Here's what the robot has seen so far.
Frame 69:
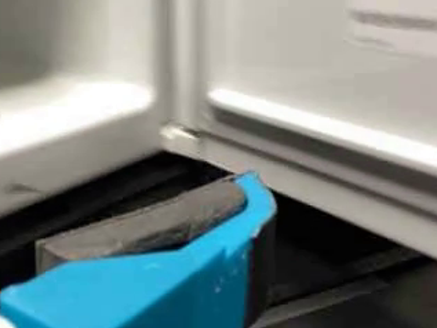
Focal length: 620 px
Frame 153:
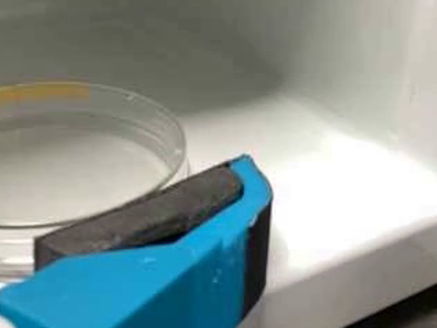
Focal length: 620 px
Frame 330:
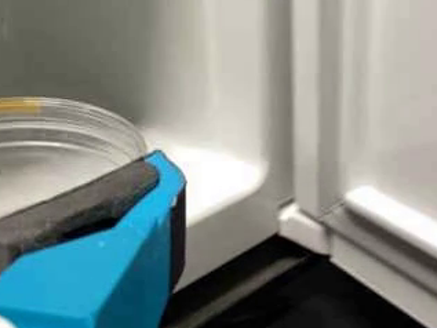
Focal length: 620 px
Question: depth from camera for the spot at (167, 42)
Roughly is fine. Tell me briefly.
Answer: Depth: 34 cm.

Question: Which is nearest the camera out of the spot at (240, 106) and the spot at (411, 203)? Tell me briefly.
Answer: It's the spot at (411, 203).

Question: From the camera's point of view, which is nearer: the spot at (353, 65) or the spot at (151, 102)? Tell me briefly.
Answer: It looks like the spot at (353, 65) is nearer.

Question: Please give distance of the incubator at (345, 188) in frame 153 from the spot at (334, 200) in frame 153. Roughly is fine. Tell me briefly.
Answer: Roughly 1 cm in a straight line.

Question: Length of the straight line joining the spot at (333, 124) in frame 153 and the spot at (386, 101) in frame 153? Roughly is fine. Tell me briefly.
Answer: 3 cm

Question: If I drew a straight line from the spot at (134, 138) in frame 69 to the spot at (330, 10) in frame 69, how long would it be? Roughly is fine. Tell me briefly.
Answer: About 15 cm, straight-line.

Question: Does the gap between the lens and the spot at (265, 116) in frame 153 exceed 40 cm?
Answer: no

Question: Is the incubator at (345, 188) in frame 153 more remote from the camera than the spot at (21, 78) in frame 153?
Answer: no

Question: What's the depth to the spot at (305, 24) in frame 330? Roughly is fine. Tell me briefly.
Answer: Close to 27 cm.

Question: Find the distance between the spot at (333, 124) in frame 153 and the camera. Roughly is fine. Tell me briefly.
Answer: It's about 28 cm away.

